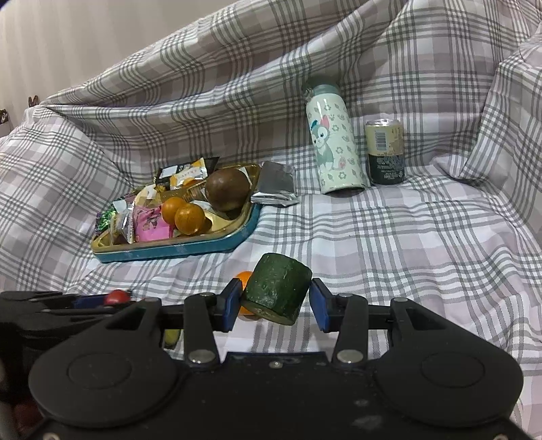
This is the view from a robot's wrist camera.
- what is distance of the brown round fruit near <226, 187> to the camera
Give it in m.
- 0.330 metres
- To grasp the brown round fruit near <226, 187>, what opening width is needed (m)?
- 0.062 metres
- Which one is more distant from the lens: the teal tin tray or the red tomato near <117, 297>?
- the teal tin tray
